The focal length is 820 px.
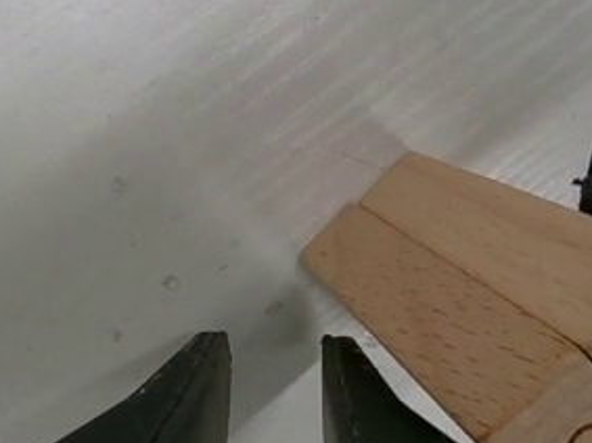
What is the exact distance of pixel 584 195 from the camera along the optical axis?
0.106 meters

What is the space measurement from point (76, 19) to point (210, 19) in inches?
0.85

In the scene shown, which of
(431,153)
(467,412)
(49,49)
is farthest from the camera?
(431,153)

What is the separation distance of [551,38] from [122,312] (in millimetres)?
94

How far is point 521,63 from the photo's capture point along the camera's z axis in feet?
0.503

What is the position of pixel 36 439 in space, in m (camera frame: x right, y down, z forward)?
(-0.047, 0.040, 0.146)

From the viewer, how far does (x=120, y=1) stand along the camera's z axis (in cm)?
13.4

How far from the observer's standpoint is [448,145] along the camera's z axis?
6.03 inches

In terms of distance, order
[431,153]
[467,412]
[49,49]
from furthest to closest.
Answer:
[431,153], [49,49], [467,412]

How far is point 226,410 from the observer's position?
0.491 feet

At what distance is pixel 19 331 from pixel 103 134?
0.122 ft

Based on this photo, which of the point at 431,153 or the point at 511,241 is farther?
the point at 431,153

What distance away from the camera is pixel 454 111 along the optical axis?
0.500 ft

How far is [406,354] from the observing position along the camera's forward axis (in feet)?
0.346

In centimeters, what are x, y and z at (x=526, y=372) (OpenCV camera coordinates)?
(2.5, 1.6, 8.7)

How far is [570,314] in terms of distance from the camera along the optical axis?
8.8 centimetres

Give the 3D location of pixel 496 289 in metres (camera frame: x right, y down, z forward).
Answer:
(0.025, 0.008, 0.100)

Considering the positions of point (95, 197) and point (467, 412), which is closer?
point (467, 412)

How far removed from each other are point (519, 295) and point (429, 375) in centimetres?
1.4

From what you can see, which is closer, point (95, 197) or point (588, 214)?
point (588, 214)

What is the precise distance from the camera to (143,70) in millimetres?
137

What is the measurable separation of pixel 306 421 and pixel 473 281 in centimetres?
6.5

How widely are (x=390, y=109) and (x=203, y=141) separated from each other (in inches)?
1.34
